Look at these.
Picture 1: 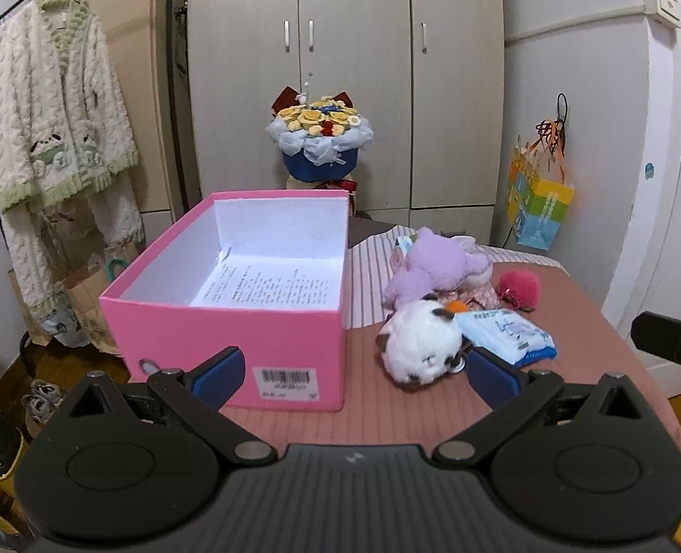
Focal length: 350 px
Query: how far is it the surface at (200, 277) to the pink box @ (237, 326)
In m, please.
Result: 0.251 metres
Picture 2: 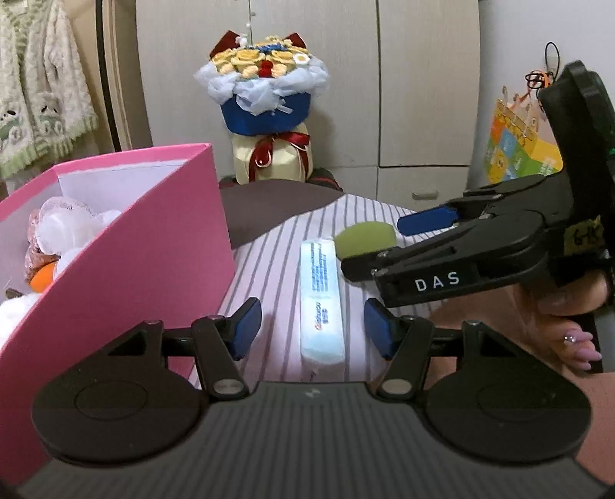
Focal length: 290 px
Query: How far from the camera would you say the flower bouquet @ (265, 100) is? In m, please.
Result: 0.487 metres
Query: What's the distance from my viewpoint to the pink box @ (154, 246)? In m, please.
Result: 0.122 metres
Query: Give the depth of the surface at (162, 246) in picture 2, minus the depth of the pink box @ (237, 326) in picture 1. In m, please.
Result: -0.107 metres
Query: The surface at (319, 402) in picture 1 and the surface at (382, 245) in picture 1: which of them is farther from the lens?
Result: the surface at (382, 245) in picture 1
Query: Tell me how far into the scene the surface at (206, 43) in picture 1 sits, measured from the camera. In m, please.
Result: 0.833 metres
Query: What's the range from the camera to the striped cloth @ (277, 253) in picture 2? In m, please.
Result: 0.249 metres
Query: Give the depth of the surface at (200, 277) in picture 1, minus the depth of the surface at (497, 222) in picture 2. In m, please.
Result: 0.331 metres
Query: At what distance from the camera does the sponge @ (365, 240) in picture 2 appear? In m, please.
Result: 0.216 metres
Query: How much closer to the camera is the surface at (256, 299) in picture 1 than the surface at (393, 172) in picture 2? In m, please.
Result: 0.447 metres
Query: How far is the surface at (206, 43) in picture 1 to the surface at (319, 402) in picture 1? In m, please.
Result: 1.068 metres
